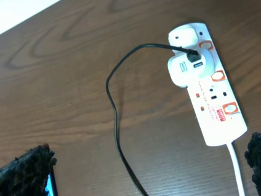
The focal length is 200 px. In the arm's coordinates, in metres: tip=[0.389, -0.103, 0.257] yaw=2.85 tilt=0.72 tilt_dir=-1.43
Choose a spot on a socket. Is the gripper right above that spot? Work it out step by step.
Socket: at (220, 107)
Going straight down, the gripper lands at: (195, 136)
Error right in the image: about 0.043 m
Error up in the image: about 0.046 m
Image right, in the arm's axes = (cos(yaw), sin(yaw)) = (cos(2.85), sin(2.85)) = (-0.958, 0.287)
Image up, in the arm's axes = (-sin(yaw), cos(yaw)) = (-0.287, -0.958)
Move = error right * image right + error up * image up = 0.043 * (-0.958, 0.287) + 0.046 * (-0.287, -0.958) = (-0.054, -0.032) m
New position = tip + move = (0.389, -0.103) + (-0.054, -0.032) = (0.335, -0.135) m
Length of the move = sqrt((-0.054)^2 + (-0.032)^2) = 0.063 m
Lined up (within 0.02 m)? 0.063 >= 0.02, so no
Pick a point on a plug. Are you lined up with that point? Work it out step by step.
Plug: at (187, 66)
Going straight down, the gripper lands at: (195, 136)
Error right in the image: about 0.001 m
Error up in the image: about 0.106 m
Image right, in the arm's axes = (cos(yaw), sin(yaw)) = (cos(2.85), sin(2.85)) = (-0.958, 0.287)
Image up, in the arm's axes = (-sin(yaw), cos(yaw)) = (-0.287, -0.958)
Move = error right * image right + error up * image up = 0.001 * (-0.958, 0.287) + 0.106 * (-0.287, -0.958) = (-0.031, -0.101) m
New position = tip + move = (0.389, -0.103) + (-0.031, -0.101) = (0.358, -0.204) m
Length of the move = sqrt((-0.031)^2 + (-0.101)^2) = 0.106 m
Lined up (within 0.02 m)? 0.106 >= 0.02, so no
